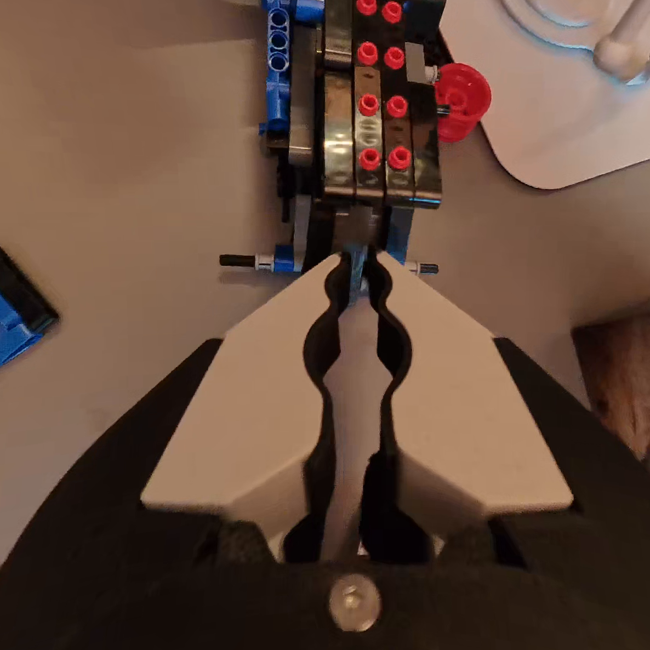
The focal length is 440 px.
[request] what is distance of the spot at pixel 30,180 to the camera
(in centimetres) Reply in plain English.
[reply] From the viewpoint of this photo, the spot at pixel 30,180 is 19.1cm away.
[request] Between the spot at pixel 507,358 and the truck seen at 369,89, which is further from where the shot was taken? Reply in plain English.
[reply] For the truck seen at 369,89 versus the spot at pixel 507,358, the deeper object is the truck seen at 369,89.
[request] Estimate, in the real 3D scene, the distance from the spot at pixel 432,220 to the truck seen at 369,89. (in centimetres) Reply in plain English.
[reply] The distance from the spot at pixel 432,220 to the truck seen at 369,89 is 9.3cm.
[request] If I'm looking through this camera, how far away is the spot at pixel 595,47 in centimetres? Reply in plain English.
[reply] The spot at pixel 595,47 is at a depth of 22.8cm.
